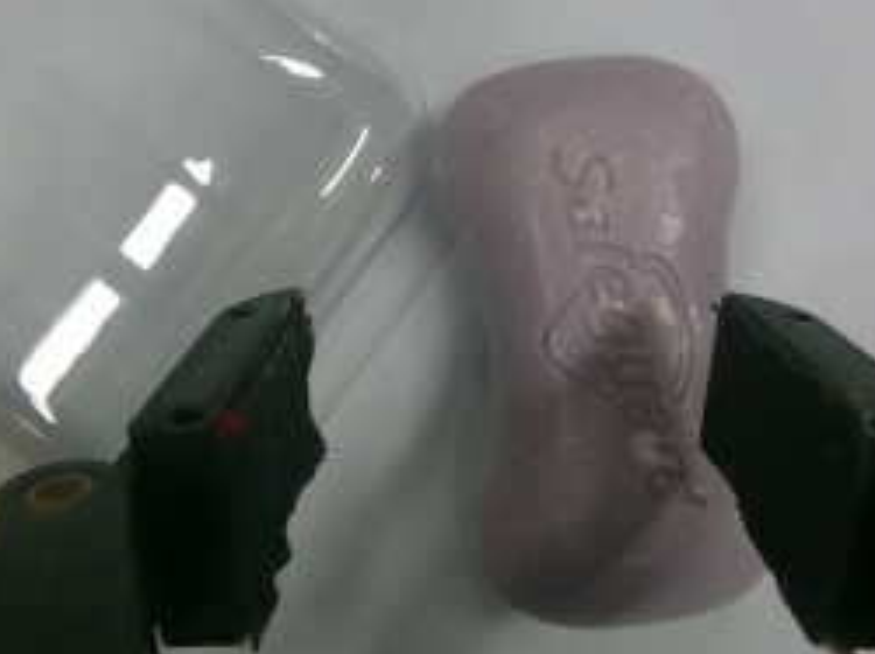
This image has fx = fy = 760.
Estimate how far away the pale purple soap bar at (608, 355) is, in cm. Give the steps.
Physical size: about 9.0 cm
Edge pixels: (578, 59), (635, 620)
Size in the image = sqrt((635 - 578)^2 + (620 - 59)^2) = 564 px
Distance from the camera = focal length * physical size / size in the image = 760 * 9.0 / 564 = 12.1 cm
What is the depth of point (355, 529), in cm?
14.2
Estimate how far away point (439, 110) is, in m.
0.148
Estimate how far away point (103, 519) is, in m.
0.064
